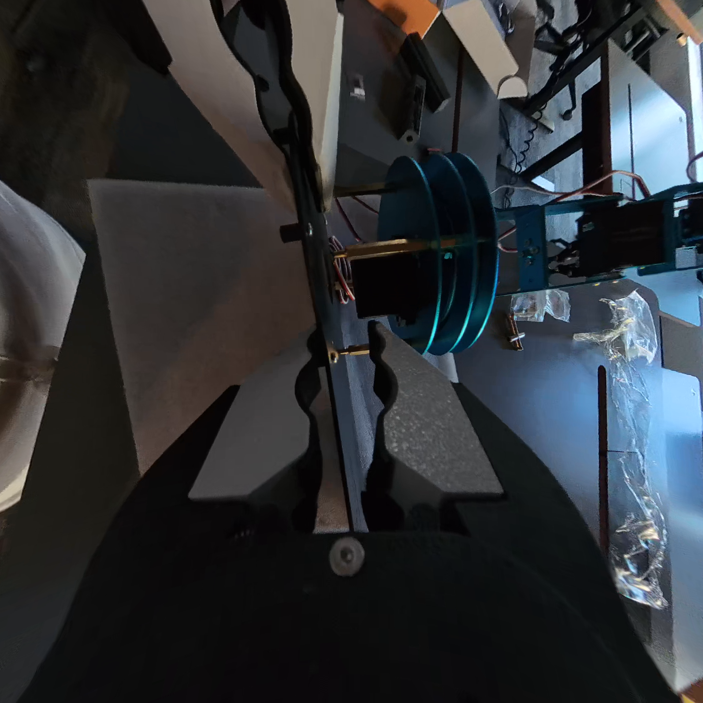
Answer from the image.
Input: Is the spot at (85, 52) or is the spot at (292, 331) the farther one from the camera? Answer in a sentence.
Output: Between the spot at (85, 52) and the spot at (292, 331), the one lying at greater depth is the spot at (85, 52).
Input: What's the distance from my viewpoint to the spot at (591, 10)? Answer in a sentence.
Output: The z-distance from the camera to the spot at (591, 10) is 159.8 cm.
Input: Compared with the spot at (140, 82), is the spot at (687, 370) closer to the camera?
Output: No
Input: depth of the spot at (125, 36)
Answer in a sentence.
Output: The z-distance from the camera to the spot at (125, 36) is 9.3 cm.
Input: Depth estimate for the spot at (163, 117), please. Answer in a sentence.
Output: From the viewpoint of this photo, the spot at (163, 117) is 22.3 cm away.
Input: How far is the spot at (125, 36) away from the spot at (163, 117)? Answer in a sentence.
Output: Taking depth into account, the spot at (125, 36) and the spot at (163, 117) are 16.7 cm apart.
